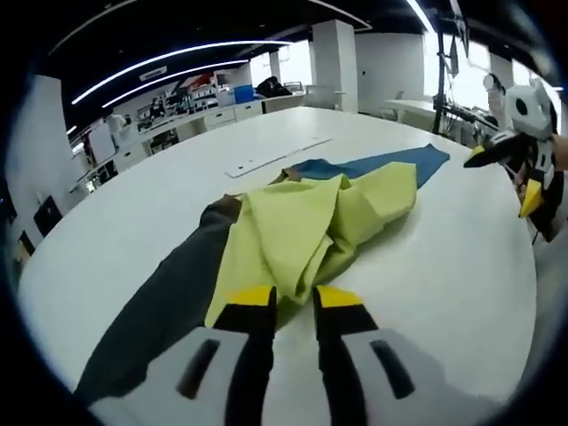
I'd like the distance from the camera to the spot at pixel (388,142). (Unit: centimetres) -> About 45.4 centimetres.
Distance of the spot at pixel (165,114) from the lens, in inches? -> That's 157.3 inches.
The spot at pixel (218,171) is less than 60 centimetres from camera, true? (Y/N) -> Y
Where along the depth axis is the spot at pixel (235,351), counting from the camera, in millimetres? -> Somewhere near 52 millimetres.
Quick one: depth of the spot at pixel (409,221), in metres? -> Approximately 0.211 metres.
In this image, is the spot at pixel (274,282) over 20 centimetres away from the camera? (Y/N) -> N
